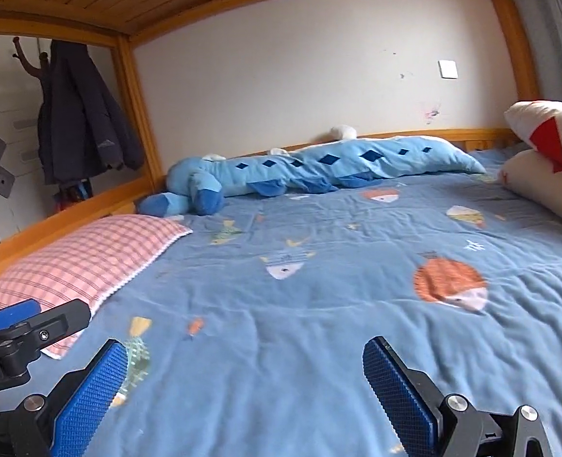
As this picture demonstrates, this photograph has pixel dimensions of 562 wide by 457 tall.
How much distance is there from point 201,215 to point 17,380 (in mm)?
1119

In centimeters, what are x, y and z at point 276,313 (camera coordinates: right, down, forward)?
(-0.6, 13.3, 46.0)

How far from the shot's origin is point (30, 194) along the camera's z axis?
1230 mm

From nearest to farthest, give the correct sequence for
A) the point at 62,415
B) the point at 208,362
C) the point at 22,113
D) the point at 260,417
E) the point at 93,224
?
the point at 62,415
the point at 260,417
the point at 208,362
the point at 93,224
the point at 22,113

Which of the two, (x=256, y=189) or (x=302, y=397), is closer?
(x=302, y=397)

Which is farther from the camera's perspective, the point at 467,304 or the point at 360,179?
the point at 360,179

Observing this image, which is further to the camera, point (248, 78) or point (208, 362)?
point (248, 78)

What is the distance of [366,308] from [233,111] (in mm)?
1193

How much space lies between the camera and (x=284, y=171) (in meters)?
1.226

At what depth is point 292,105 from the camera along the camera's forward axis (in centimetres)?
130.5

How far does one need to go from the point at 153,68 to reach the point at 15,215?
109.0 centimetres

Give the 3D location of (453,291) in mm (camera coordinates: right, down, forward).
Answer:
(282, 92, 416)

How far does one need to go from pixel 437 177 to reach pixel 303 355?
1024mm

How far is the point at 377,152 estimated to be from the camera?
1.133m

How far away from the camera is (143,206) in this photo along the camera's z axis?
3.887 feet

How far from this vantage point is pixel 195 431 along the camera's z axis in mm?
257

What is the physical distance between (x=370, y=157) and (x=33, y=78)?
6.562 feet

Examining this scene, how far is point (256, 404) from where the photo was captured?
0.288 meters

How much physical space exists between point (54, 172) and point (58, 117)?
0.243m

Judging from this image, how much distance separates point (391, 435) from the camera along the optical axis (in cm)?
22.2

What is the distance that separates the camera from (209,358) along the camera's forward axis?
1.228 ft

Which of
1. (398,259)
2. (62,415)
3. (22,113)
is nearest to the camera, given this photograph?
(62,415)

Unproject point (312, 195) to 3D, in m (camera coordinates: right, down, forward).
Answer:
(0.122, -0.127, 1.152)
